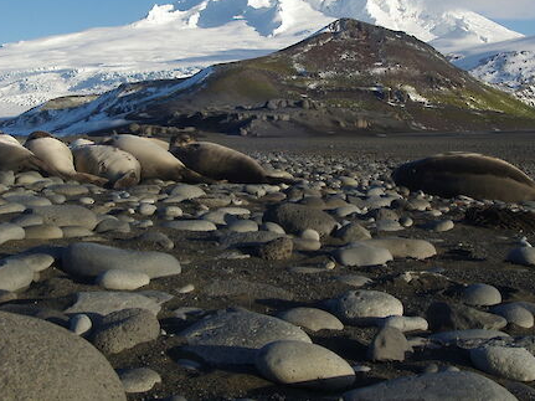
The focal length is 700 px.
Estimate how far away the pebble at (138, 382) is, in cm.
265.0
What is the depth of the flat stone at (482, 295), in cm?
425.4
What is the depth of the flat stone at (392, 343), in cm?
309.8
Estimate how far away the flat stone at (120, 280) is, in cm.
410.9
